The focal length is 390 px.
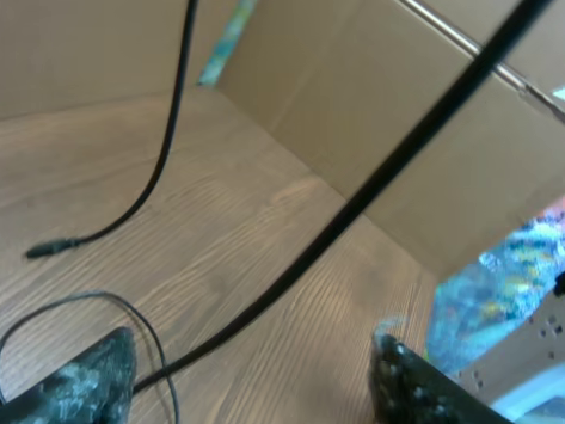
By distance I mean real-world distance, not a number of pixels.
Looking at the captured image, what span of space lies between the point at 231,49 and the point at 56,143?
0.57 m

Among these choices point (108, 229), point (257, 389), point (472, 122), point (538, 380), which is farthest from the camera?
point (472, 122)

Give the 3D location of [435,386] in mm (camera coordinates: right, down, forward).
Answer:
(27, 31, 71)

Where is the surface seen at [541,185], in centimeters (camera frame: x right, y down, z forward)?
(53.6, -5.5, 83.5)

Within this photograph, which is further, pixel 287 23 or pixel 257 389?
pixel 287 23

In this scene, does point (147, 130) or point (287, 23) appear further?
point (287, 23)

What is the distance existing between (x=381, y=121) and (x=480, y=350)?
652mm

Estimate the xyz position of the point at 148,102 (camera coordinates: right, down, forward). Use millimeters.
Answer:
(-300, -245, 849)

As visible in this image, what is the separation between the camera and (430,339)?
1.08 m

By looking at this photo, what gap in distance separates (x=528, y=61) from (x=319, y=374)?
0.70m

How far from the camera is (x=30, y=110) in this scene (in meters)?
0.63

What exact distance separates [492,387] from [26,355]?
468 millimetres

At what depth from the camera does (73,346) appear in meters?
0.43

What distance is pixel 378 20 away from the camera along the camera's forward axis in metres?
0.85

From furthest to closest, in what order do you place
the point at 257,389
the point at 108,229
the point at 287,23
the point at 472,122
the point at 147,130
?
the point at 287,23
the point at 472,122
the point at 147,130
the point at 108,229
the point at 257,389

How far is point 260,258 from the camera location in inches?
27.53

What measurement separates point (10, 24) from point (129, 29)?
222mm

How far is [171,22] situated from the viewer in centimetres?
77.2

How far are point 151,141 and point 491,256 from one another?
2.675ft

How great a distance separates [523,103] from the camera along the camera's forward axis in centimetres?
79.5

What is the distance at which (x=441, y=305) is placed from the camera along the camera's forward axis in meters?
1.04

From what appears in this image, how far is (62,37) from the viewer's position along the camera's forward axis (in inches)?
23.01
